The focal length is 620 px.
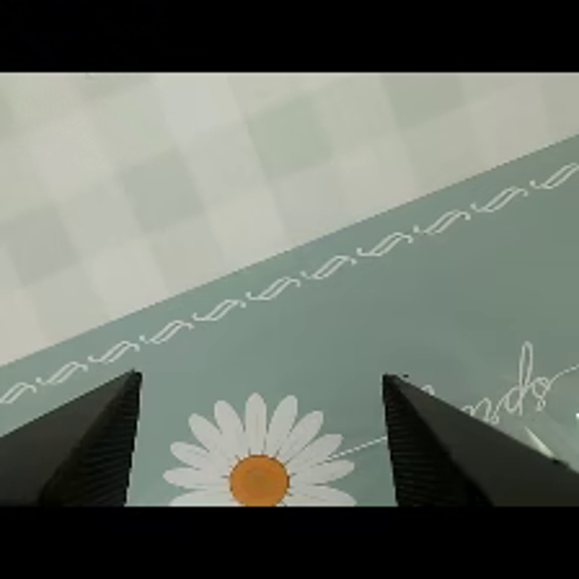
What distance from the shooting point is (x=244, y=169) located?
0.356 metres

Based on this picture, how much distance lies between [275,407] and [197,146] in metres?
0.164

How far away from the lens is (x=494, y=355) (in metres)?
0.381

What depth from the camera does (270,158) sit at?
1.164 feet

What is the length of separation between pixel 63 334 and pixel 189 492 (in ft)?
0.422

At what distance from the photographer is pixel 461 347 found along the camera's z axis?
0.379 metres

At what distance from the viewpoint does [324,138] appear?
13.88 inches

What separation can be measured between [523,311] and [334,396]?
125 millimetres

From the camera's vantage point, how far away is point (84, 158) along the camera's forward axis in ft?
1.161

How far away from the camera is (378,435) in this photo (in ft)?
1.283

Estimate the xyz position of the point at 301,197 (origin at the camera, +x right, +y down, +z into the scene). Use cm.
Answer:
(1.8, -5.9, 36.0)

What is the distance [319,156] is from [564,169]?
0.142 meters

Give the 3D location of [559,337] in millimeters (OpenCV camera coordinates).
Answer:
(177, 23, 378)

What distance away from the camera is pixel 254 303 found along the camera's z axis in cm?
37.3

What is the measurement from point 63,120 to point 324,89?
0.484ft

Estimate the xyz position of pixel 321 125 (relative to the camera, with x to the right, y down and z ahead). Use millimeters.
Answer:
(30, -99, 351)

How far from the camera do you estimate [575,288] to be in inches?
14.64

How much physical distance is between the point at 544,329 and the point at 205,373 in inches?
8.19
